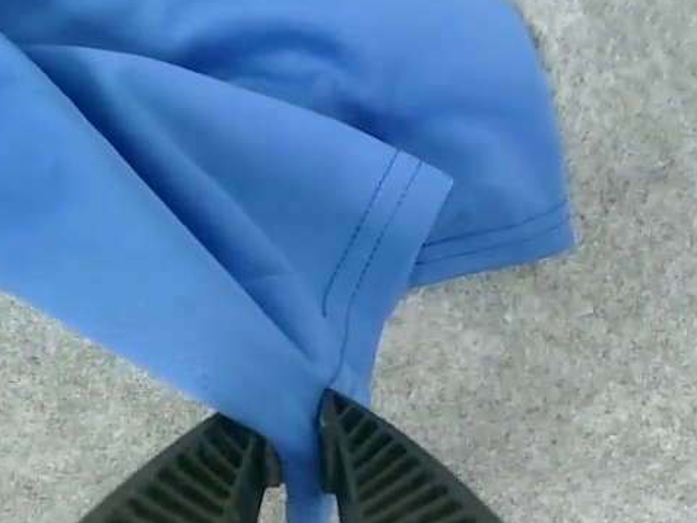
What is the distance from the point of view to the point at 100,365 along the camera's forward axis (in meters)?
0.232

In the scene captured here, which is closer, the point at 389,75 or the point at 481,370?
the point at 389,75

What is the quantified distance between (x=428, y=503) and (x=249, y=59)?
0.505 ft

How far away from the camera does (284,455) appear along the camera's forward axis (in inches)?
4.85

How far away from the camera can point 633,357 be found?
275mm

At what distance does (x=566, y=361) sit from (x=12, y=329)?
20.8 cm

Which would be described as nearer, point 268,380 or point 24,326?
point 268,380

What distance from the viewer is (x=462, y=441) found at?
0.266 meters

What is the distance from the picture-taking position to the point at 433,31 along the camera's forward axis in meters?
0.214

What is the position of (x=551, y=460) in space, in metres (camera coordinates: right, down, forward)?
(0.084, 0.083, 0.275)

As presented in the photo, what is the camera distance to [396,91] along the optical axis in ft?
0.702

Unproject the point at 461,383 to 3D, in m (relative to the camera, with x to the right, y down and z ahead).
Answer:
(0.044, 0.048, 0.262)

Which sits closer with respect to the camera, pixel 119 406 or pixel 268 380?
pixel 268 380

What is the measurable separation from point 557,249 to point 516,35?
0.241 feet

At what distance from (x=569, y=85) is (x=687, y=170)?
0.061m

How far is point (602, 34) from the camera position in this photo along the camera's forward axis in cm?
25.1

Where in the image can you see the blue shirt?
(160, 136)

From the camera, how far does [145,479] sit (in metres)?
0.097
